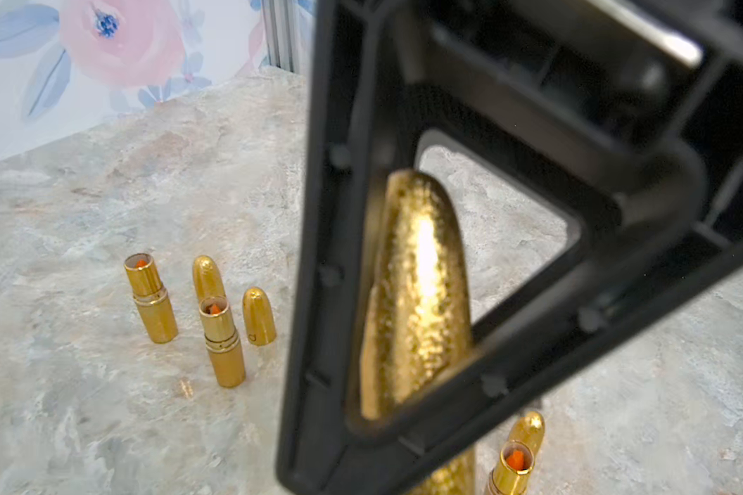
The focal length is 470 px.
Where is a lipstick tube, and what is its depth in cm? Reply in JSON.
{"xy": [143, 274], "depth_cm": 29.3}
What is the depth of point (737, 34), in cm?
4.5
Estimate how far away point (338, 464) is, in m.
0.07
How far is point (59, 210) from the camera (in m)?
0.42
